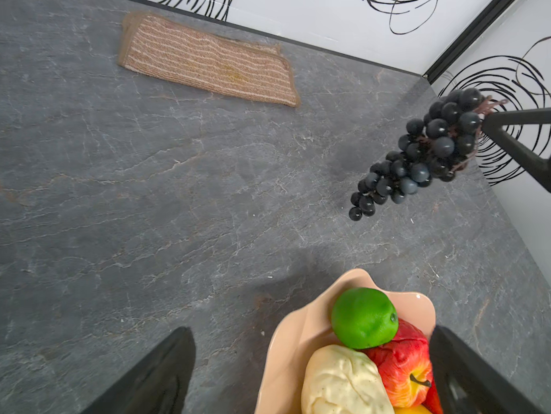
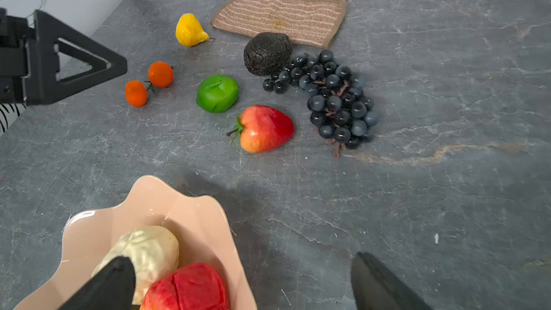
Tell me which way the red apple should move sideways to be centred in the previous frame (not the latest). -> left
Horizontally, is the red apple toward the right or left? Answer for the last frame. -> left
